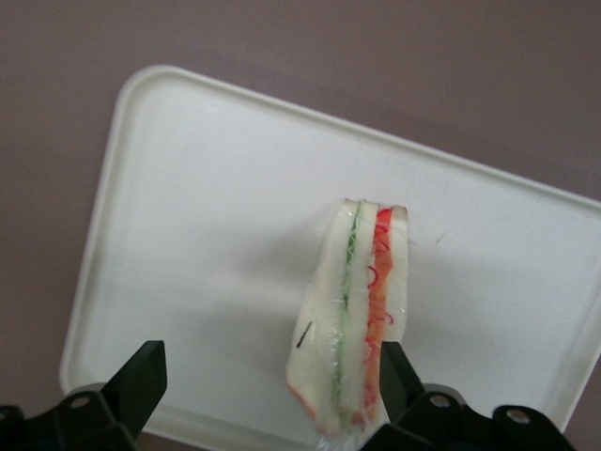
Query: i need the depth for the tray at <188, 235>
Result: approximately 27 centimeters
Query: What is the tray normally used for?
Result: It is normally used for holding or carrying food and other items.
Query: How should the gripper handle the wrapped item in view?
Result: Grip it gently so the soft sandwich isn't squashed and its clear wrapping isn't torn.
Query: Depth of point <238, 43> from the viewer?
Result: approximately 25 centimeters
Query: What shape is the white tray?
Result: Rectangular with rounded corners
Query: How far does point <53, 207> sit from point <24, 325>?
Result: approximately 10 centimeters
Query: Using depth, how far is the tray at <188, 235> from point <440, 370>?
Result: approximately 22 centimeters
